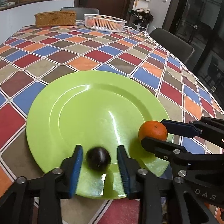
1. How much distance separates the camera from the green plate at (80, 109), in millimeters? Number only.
187
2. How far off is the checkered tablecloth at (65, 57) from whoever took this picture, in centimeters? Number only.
29.7
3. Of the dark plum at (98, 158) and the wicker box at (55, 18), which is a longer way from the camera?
wicker box
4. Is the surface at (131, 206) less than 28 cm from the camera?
Yes.
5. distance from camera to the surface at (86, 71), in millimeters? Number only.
229
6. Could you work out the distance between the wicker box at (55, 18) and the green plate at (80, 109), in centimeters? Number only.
69.7
